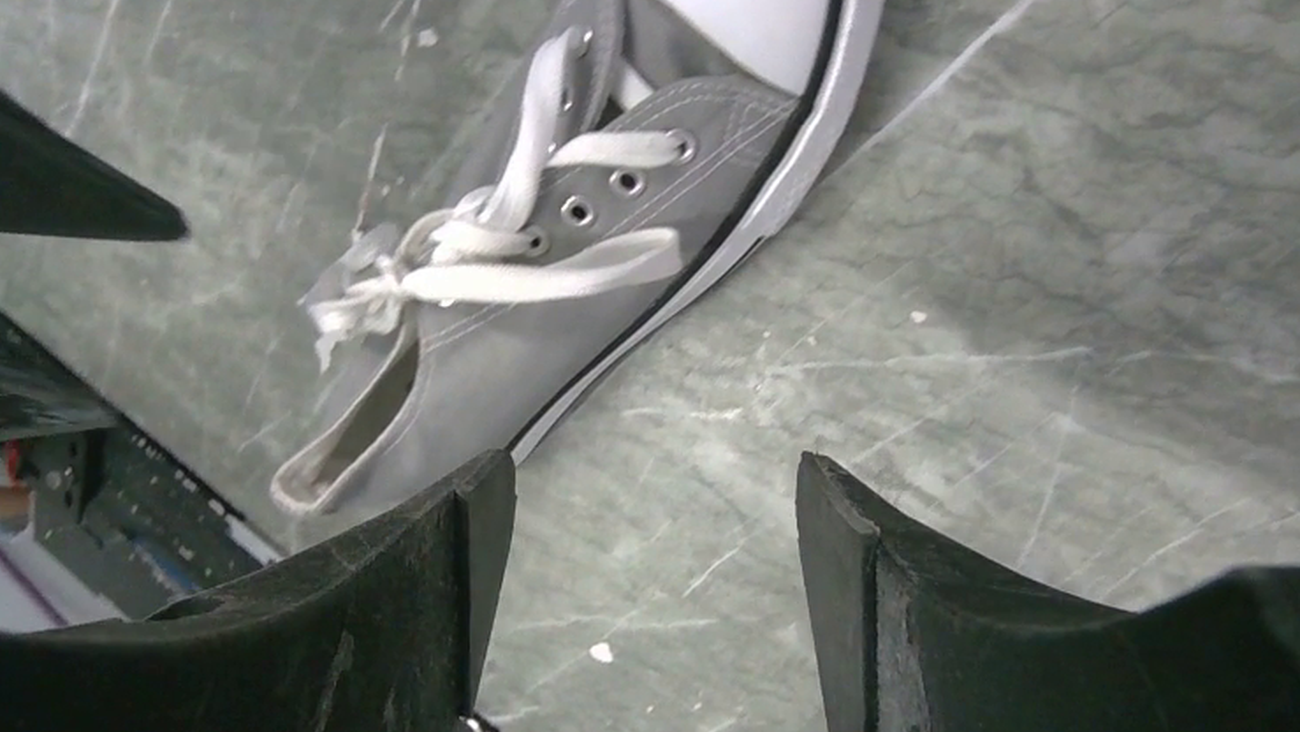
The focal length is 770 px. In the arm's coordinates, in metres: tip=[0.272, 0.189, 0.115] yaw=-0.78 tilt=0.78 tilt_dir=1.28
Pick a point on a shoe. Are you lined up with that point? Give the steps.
Shoe: at (667, 118)
Going straight down, the gripper lands at: (808, 372)
Offset right in the image ≈ -0.030 m
Offset up in the image ≈ 0.074 m
Image right, in the arm's axes = (cos(yaw), sin(yaw)) = (cos(-0.78), sin(-0.78)) = (0.711, -0.703)
Image up, in the arm's axes = (-sin(yaw), cos(yaw)) = (0.703, 0.711)
Move = offset right × image right + offset up × image up = -0.030 × (0.711, -0.703) + 0.074 × (0.703, 0.711) = (0.031, 0.074) m
Goal = tip + move = (0.272, 0.189) + (0.031, 0.074) = (0.303, 0.263) m
Length of the move = √(0.031² + 0.074²) = 0.080 m
Lined up (within 0.02 m)? 0.080 ≥ 0.02, so no
